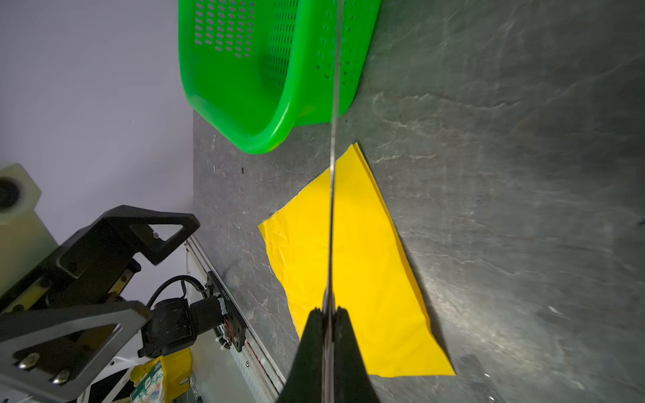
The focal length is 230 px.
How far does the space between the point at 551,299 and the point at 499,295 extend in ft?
0.083

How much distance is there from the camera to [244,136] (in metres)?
0.183

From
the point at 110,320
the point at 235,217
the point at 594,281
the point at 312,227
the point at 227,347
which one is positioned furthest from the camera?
the point at 227,347

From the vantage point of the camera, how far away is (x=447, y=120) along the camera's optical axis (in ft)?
0.539

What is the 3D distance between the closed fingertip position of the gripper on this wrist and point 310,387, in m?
0.037

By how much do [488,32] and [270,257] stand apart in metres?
0.323

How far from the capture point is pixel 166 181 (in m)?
0.623

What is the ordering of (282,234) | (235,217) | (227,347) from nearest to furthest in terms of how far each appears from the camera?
1. (282,234)
2. (235,217)
3. (227,347)

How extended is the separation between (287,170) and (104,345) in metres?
0.223

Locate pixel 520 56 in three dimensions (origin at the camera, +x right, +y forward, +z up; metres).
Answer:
(0.114, 0.133, 0.076)

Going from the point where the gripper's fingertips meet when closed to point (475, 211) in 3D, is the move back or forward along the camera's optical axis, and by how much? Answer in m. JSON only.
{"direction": "forward", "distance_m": 0.062}

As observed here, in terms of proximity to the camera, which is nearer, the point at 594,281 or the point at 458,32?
the point at 594,281

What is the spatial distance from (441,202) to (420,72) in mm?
95

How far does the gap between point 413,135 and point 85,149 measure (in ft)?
2.272

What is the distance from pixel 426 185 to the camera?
17.8 cm

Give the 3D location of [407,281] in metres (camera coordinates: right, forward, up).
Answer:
(0.067, 0.187, -0.068)

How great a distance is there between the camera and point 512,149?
13.9 cm

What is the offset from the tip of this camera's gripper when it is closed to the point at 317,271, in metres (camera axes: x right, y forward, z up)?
(-0.010, 0.182, -0.038)

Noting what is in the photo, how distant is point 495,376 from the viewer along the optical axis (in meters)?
0.155

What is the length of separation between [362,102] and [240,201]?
0.994ft

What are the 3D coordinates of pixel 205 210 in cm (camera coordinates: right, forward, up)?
(-30.8, 57.7, -3.8)

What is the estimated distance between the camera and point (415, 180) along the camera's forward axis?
7.25 inches

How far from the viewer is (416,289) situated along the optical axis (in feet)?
0.609

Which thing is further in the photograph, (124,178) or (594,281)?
(124,178)

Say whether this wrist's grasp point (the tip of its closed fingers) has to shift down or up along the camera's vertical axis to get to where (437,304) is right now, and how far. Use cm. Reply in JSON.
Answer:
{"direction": "down", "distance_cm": 3.1}

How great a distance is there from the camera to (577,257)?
0.123m

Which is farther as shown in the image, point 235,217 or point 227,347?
point 227,347
